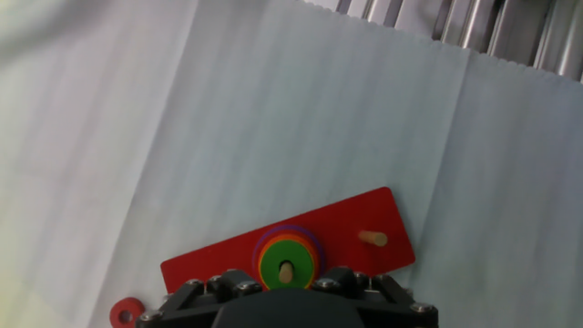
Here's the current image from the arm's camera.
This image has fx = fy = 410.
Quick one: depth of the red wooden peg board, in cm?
30.4
